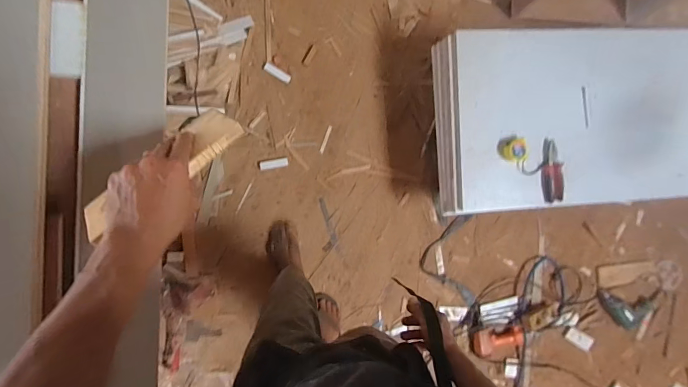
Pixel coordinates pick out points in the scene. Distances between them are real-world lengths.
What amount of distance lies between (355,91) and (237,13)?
49.5cm

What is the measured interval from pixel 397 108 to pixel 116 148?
1.033 m

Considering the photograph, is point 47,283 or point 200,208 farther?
point 200,208

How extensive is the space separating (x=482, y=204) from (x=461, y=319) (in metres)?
0.541

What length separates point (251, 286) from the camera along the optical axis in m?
1.310

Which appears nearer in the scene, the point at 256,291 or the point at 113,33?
the point at 113,33

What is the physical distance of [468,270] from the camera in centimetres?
143.6

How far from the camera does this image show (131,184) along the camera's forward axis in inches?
15.43

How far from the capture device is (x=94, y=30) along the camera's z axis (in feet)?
1.648

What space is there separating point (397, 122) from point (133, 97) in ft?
3.266

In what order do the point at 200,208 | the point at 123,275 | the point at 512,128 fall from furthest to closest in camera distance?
the point at 200,208 → the point at 512,128 → the point at 123,275

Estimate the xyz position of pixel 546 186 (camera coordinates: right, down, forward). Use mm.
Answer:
(640, -23, 1163)

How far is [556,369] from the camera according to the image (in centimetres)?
146.7

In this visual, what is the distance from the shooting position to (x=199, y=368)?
4.118 ft

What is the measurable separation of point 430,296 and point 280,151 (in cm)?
77.9

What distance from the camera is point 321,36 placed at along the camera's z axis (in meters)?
1.361

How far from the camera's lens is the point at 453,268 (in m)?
1.423

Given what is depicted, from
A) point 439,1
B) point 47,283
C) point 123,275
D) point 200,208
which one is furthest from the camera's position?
point 439,1

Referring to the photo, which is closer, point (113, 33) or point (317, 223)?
point (113, 33)

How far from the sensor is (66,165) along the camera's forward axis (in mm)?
499

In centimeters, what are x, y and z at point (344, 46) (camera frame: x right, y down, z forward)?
(0.1, -54.3, 136.1)

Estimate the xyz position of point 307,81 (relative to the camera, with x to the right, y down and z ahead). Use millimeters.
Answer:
(-132, -409, 1349)

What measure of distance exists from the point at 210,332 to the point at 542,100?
135.2 cm
